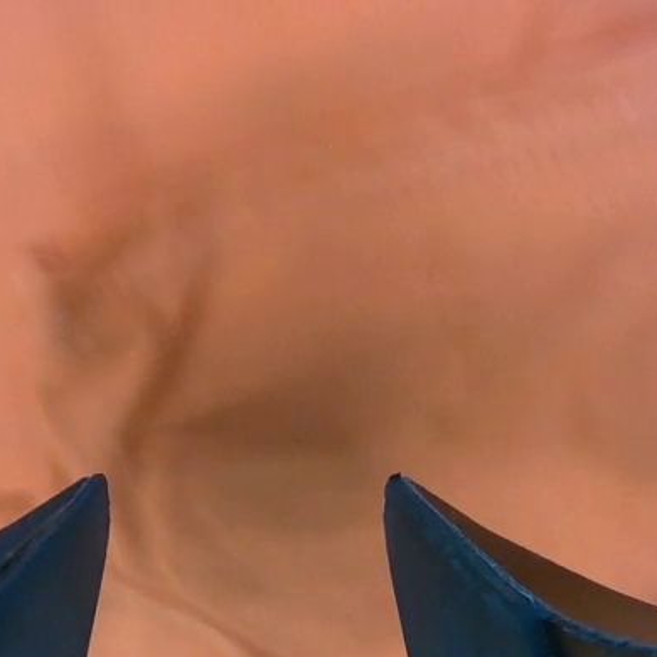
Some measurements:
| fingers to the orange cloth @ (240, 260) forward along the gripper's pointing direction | 50 mm |
